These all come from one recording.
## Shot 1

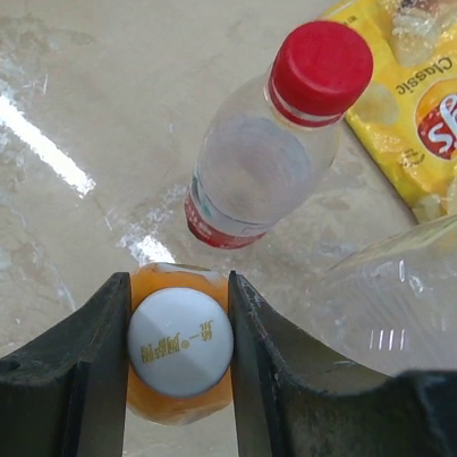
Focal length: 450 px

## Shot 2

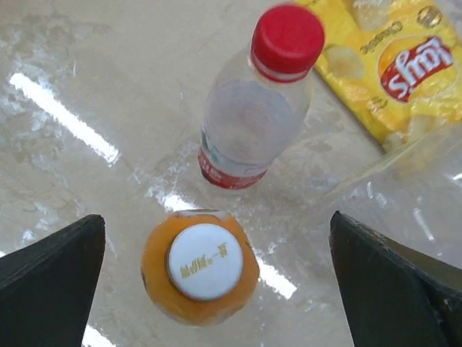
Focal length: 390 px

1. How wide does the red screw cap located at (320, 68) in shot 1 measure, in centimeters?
From the image, the width of the red screw cap located at (320, 68) in shot 1 is estimated at 3.0 cm.
